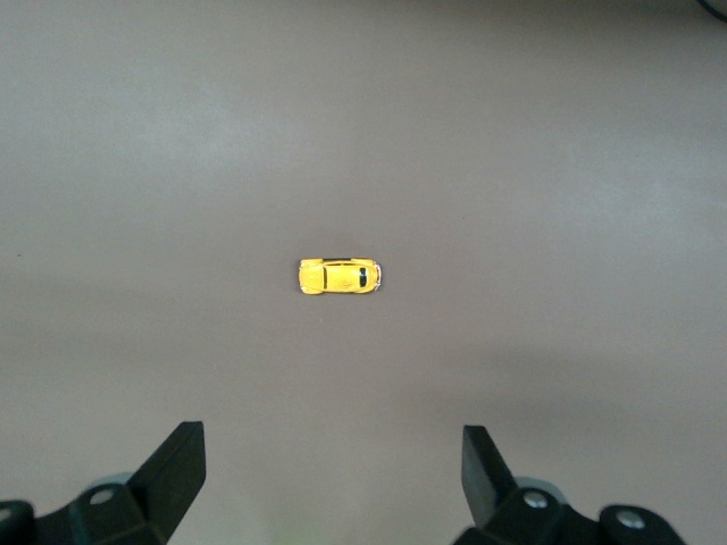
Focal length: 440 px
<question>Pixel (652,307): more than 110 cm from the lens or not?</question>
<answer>No.</answer>
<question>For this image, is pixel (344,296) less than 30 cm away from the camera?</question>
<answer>No.</answer>
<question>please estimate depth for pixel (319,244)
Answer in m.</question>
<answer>Approx. 0.603 m.</answer>
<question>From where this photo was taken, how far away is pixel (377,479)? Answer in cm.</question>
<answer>Approx. 64.7 cm.</answer>
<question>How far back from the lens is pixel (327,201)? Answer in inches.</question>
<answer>Approx. 23.4 in.</answer>
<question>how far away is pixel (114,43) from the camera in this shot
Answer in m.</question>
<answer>Approx. 0.575 m.</answer>
